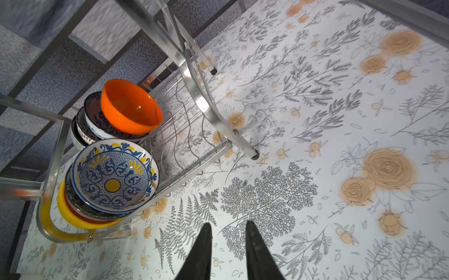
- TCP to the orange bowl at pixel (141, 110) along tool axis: 0.269 m
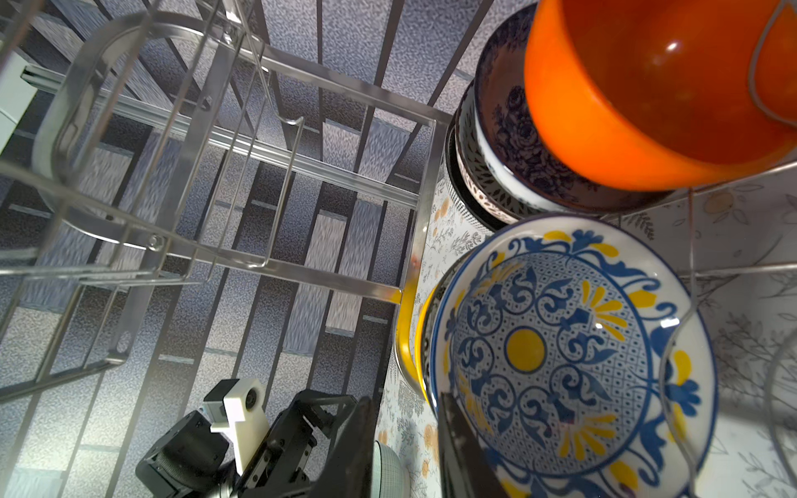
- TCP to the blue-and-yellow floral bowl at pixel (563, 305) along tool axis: 0.069 m
